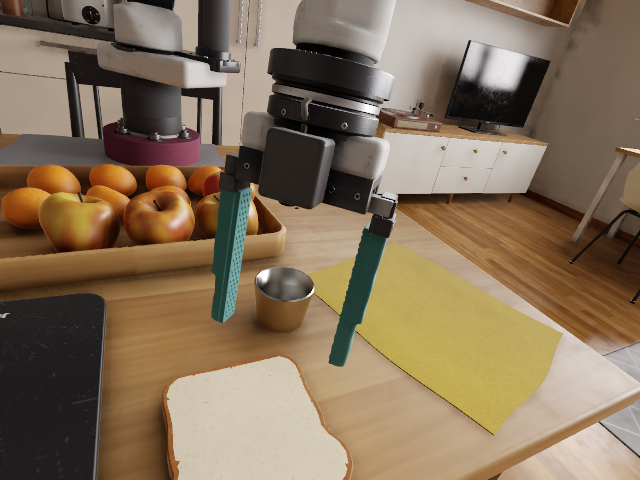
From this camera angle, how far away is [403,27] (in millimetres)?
2631

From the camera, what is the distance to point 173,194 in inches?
15.46

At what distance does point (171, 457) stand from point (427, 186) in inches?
113.49

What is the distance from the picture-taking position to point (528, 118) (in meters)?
3.642

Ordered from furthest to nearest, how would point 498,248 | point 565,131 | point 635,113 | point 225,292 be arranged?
point 565,131, point 635,113, point 498,248, point 225,292

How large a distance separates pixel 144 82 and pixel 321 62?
0.561 m

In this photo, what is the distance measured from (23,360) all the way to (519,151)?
358.2 cm

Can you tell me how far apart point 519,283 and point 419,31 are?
195.1 centimetres

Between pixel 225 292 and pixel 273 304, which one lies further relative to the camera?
pixel 273 304

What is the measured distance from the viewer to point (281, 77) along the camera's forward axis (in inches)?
7.24

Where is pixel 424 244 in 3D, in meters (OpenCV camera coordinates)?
(0.161, 0.007, 0.557)

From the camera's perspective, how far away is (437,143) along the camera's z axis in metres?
2.705

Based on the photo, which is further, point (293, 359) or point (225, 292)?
point (293, 359)

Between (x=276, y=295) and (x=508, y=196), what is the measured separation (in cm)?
392.6

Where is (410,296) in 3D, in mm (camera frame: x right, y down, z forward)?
(106, 66, 422)

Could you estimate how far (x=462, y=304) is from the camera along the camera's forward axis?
16.74 inches

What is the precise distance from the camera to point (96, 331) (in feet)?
0.905

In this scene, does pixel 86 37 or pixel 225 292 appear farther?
pixel 86 37

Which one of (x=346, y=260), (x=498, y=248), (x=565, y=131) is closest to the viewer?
(x=346, y=260)

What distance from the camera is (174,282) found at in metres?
0.373

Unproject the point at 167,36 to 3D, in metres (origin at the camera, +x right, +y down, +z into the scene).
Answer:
(-0.251, -0.335, 0.595)

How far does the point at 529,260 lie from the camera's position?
2401mm

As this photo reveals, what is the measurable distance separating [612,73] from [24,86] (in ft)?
13.540
